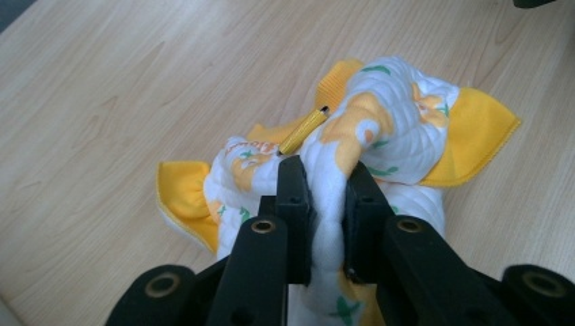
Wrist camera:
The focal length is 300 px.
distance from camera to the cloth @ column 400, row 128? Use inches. roughly 4.4 inches
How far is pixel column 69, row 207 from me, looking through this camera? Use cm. roughly 24.4 centimetres
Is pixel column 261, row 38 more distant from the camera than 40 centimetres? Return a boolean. false
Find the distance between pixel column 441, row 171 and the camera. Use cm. roughly 13.2 centimetres
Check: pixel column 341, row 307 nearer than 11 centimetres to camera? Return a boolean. true
